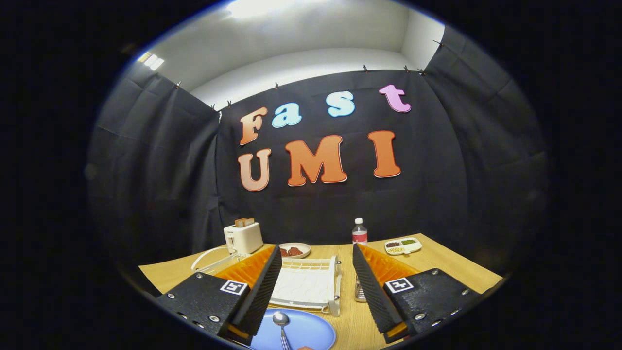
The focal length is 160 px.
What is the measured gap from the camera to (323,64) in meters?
1.10

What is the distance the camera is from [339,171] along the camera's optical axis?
0.87m

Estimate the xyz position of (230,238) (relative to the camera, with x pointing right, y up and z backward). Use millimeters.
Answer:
(-387, -295, -602)

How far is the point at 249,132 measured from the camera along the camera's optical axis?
3.539 feet

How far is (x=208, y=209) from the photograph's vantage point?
97.1 centimetres

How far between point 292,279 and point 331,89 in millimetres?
1248

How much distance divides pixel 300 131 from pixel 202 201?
903mm

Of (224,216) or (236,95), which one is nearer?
(224,216)

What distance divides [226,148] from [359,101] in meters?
1.05

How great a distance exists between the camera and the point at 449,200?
67.5 centimetres

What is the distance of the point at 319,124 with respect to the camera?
0.94m

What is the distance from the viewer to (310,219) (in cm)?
88.4

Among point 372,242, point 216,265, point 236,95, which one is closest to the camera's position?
point 216,265

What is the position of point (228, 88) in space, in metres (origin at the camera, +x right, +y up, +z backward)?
(-0.984, 1.202, -1.294)

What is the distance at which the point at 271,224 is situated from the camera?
947 millimetres

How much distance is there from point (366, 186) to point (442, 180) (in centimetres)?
47.4

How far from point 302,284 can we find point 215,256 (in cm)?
51.4

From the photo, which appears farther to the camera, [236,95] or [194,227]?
[236,95]

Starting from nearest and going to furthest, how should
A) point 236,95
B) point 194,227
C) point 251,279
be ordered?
point 251,279 → point 194,227 → point 236,95

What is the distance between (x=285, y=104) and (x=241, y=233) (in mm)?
1003

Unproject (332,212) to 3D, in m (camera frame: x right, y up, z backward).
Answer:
(0.090, -0.197, -0.857)

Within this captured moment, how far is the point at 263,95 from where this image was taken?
3.625 feet

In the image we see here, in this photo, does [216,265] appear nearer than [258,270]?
No
